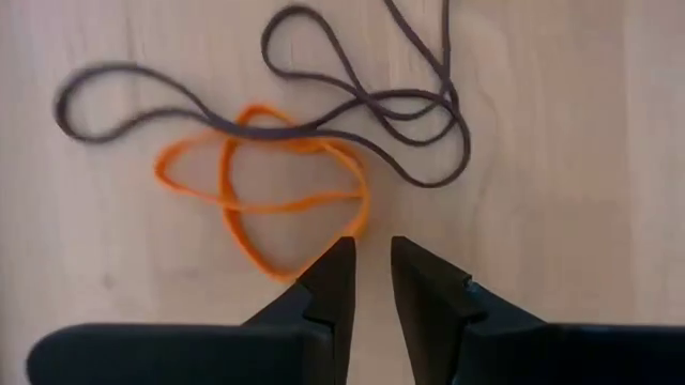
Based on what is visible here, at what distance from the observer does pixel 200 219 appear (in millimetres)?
131

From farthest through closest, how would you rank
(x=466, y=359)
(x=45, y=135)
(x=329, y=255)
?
(x=45, y=135) → (x=329, y=255) → (x=466, y=359)

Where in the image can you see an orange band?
(268, 203)

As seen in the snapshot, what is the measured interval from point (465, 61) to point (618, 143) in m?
0.069

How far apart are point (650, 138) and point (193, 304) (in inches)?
7.47

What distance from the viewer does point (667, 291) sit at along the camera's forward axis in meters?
0.139

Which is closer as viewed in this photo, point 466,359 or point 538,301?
point 466,359

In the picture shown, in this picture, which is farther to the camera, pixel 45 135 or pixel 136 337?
pixel 45 135

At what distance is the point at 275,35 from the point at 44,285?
0.420ft

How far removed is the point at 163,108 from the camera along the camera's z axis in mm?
127

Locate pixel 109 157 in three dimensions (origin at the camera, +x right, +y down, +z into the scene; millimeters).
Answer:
(-88, -14, 128)

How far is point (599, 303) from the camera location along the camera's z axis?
13.8cm

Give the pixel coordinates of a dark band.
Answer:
(353, 102)

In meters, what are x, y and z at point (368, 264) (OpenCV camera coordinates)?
(0.009, 0.027, 0.134)

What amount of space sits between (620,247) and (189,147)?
172 mm

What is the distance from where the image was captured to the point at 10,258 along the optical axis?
129 millimetres

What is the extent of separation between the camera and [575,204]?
0.445 feet

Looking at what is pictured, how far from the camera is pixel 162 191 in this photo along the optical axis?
0.425 ft

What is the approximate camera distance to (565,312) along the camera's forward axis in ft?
0.453
